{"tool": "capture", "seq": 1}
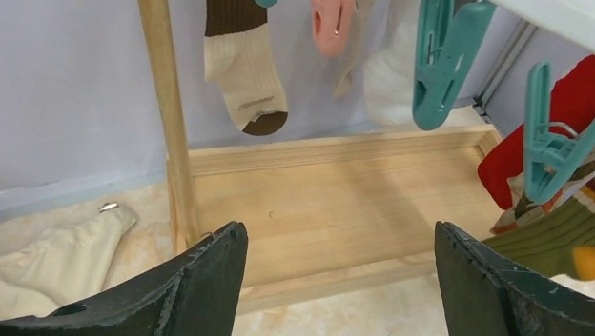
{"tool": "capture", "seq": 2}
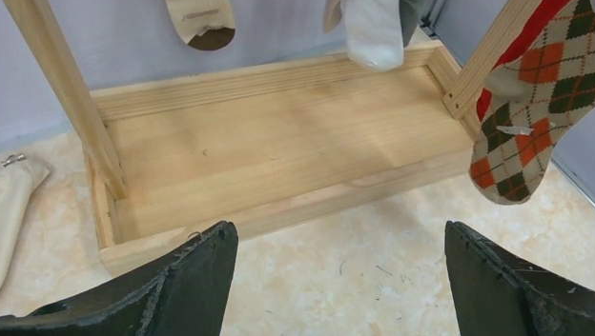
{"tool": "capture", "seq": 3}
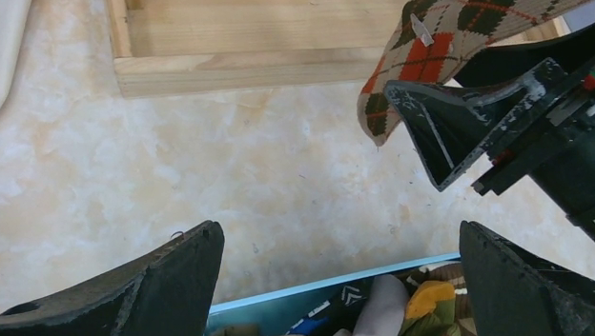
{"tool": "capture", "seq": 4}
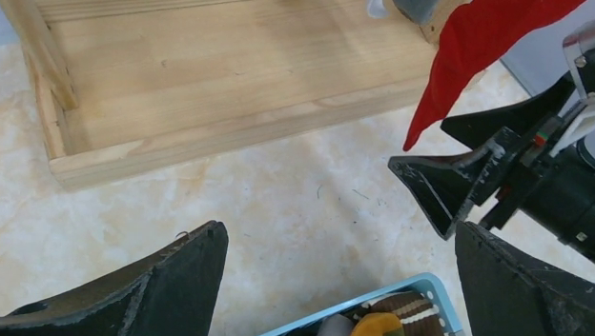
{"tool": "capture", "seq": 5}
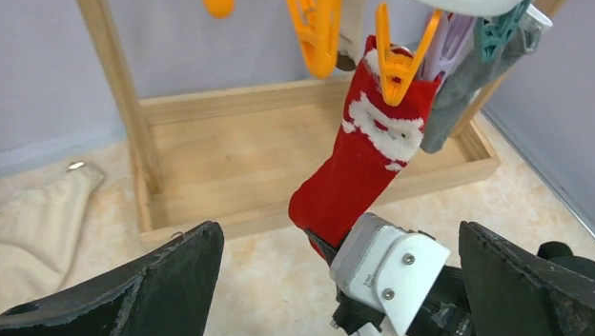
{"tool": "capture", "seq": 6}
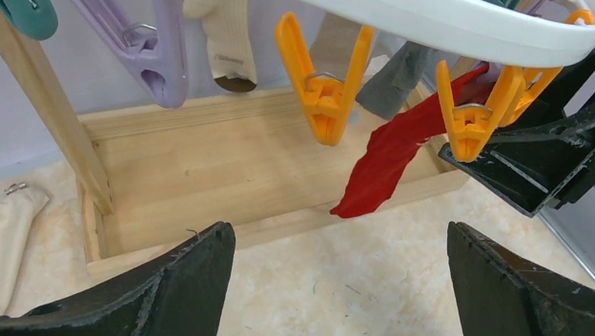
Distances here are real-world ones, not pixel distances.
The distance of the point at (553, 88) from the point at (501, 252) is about 25.0 centimetres.
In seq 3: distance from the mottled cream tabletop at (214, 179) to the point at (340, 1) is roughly 27.6 centimetres
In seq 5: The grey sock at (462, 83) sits 44.7 centimetres from the camera.
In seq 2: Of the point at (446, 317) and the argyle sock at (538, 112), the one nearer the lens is the argyle sock at (538, 112).
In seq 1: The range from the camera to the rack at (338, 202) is 64.7 centimetres.
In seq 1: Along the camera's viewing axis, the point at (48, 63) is 47.9 centimetres out.
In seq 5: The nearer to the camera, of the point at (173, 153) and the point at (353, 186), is the point at (353, 186).
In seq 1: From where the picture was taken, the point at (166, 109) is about 33.7 centimetres away.
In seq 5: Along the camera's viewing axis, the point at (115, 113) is 67.2 centimetres out.
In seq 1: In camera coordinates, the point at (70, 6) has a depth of 44.0 centimetres.
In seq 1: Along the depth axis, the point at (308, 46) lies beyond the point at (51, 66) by 12.5 centimetres.
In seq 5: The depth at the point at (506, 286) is 10.1 centimetres.
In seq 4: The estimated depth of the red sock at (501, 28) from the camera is 23.0 centimetres.
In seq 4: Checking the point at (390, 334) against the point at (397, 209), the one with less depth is the point at (390, 334).
